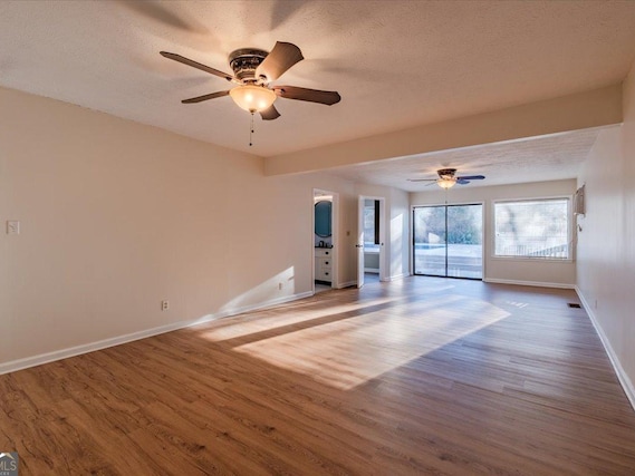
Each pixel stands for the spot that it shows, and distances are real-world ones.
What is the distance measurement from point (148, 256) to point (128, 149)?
125cm

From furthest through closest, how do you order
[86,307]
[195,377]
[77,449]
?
[86,307]
[195,377]
[77,449]

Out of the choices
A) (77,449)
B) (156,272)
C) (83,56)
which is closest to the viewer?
(77,449)

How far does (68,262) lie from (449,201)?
8.57 meters

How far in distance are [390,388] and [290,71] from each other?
264 centimetres

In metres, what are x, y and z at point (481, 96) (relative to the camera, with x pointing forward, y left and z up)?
(3.08, -1.49, 1.29)

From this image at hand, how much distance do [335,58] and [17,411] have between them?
335 centimetres

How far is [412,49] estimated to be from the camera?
90.3 inches

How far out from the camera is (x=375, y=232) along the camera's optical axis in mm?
9677

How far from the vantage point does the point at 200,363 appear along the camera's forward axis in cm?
310

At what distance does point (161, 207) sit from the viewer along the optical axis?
3.97 meters

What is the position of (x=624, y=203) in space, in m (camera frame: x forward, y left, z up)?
(2.79, -2.48, 0.28)

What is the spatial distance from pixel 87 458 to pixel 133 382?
93cm

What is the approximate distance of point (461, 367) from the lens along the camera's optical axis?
309 cm

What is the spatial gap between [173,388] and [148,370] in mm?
485

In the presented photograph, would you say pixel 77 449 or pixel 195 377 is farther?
pixel 195 377

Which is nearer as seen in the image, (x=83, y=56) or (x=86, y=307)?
(x=83, y=56)

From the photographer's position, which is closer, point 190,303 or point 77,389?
point 77,389

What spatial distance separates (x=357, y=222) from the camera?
777 centimetres

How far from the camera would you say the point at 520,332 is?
4160mm

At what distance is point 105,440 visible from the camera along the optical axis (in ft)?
6.35

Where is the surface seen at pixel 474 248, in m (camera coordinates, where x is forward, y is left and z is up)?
(9.10, -4.22, -0.28)

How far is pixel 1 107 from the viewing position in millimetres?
2757
